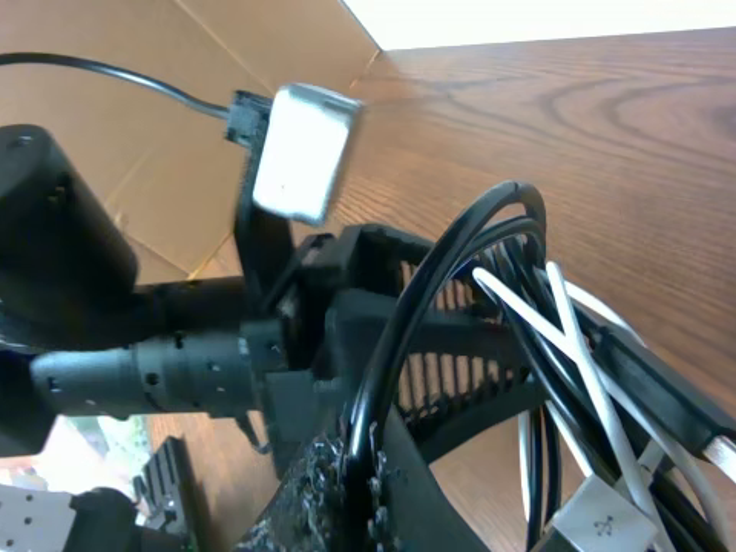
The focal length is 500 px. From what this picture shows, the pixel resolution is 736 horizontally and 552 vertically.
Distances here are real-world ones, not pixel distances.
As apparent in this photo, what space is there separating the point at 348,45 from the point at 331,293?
0.912 m

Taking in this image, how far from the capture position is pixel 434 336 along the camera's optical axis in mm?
142

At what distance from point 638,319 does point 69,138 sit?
87.7 centimetres

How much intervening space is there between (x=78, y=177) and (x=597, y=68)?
56.4 centimetres

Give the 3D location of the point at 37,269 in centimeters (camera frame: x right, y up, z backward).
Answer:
(-10.3, 0.2, -15.0)

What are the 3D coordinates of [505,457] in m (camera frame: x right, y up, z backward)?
(0.105, -0.140, -0.387)

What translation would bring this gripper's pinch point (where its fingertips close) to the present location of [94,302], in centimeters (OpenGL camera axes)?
(-9.1, 2.5, -7.3)

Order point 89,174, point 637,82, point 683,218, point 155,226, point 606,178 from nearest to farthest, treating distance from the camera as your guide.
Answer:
1. point 683,218
2. point 606,178
3. point 637,82
4. point 89,174
5. point 155,226

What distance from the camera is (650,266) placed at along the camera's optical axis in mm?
395

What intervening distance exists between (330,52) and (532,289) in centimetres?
93.5

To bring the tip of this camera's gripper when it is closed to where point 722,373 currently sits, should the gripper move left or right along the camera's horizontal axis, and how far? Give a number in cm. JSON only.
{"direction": "right", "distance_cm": 23.1}

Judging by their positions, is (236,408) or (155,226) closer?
(236,408)

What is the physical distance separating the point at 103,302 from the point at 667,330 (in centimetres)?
36.2

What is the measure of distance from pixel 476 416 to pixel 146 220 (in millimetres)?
905

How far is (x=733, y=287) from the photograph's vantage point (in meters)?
0.349

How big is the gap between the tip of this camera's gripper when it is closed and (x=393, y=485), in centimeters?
3.2

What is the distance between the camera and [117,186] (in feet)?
2.880

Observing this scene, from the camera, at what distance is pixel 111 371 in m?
0.186

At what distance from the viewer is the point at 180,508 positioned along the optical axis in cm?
56.9

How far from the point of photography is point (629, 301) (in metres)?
0.391

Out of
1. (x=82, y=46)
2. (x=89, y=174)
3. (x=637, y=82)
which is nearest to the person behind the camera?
(x=637, y=82)

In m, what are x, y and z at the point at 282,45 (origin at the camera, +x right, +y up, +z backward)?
(-0.160, 0.431, -0.918)

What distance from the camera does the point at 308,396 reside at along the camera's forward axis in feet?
0.509

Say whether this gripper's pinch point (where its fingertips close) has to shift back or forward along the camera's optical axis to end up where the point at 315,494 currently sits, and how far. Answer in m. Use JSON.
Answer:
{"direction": "back", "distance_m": 0.032}

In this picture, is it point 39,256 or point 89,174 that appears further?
point 89,174

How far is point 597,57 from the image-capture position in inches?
22.35

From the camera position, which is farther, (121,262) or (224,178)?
(224,178)
